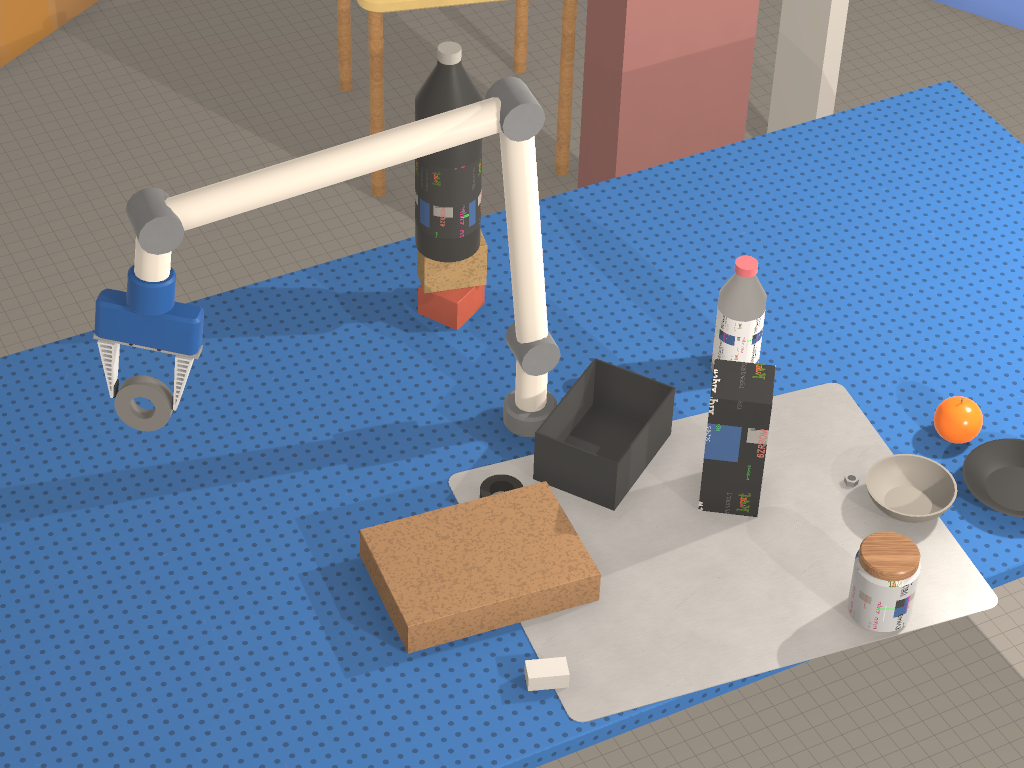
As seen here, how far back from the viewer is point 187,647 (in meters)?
2.76

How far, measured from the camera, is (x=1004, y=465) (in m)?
3.02

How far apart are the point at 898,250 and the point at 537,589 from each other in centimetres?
90.4

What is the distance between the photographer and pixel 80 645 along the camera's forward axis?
108.41 inches

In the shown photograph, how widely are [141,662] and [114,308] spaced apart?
416 mm

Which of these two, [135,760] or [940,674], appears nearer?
[135,760]

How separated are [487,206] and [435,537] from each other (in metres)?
1.91

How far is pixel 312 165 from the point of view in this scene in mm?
2665

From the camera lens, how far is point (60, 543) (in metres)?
2.88

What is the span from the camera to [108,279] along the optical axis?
446.4 centimetres

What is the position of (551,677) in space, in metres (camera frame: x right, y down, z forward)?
(0.046, 0.340, 2.706)

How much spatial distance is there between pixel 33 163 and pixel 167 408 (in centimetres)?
208.3

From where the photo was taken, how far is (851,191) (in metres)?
3.47

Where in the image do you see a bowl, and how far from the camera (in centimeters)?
[911,487], 298.6 centimeters

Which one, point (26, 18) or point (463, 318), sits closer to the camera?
point (463, 318)

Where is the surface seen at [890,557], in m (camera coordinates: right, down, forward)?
(0.446, 0.204, 2.751)

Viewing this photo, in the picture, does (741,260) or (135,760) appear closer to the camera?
(135,760)

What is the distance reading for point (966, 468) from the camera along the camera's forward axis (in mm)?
2990
